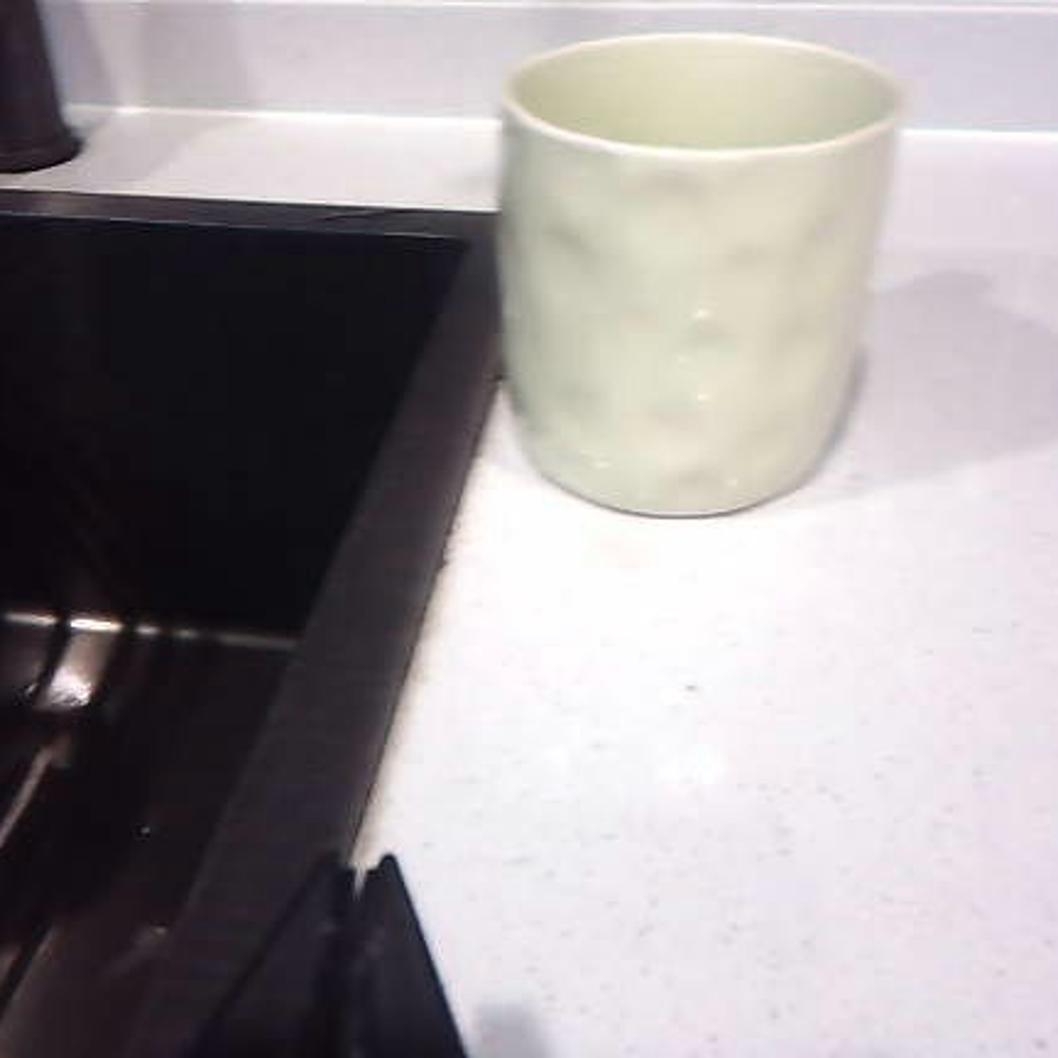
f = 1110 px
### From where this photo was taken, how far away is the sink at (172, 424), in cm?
45.4 cm from the camera.

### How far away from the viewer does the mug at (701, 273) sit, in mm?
231 mm.

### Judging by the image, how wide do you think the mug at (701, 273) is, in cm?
I'd say 8.4 cm.

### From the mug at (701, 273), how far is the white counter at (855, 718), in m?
That's roughly 0.094 m.

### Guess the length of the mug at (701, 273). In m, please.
My estimate is 0.118 m.

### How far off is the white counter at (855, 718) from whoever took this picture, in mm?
218 mm from the camera.

